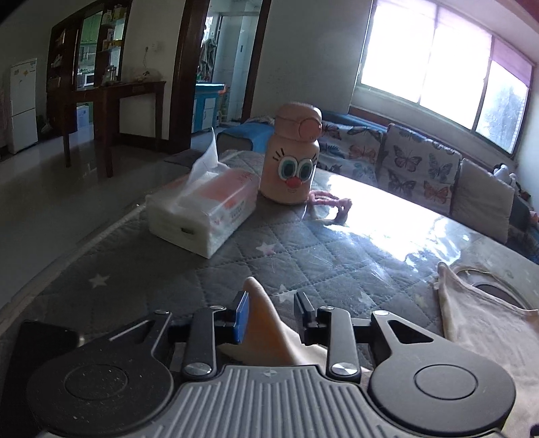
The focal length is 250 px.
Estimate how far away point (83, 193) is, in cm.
153.4
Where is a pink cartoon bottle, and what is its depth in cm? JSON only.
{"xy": [292, 151], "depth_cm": 33.6}
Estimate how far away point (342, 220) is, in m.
0.38
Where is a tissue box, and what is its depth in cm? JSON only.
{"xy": [197, 216], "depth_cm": 23.1}
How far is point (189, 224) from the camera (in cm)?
23.9
